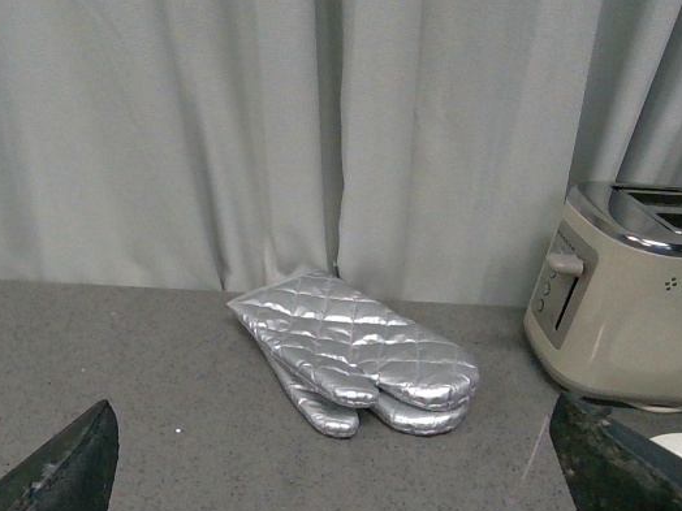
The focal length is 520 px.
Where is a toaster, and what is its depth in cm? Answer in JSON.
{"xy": [611, 312], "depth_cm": 47.9}
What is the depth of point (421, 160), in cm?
59.9
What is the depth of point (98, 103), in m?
0.58
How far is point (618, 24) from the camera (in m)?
0.52
